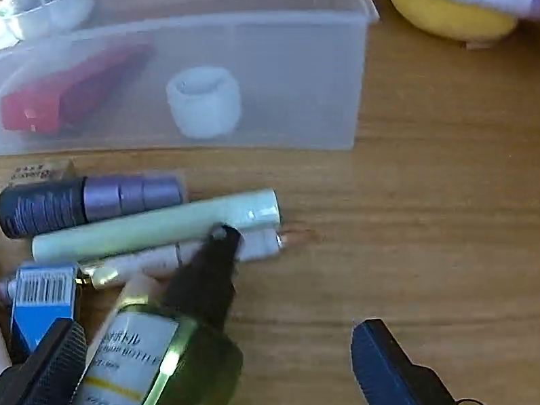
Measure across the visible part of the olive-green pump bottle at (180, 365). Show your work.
Real span ~ 3.8 cm
Endpoints: (104, 334), (235, 388)
Span in pixels = sqrt((235 - 104)**2 + (388 - 334)**2) = 142 px
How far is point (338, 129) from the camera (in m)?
0.192
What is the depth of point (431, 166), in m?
0.184
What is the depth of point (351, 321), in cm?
13.9
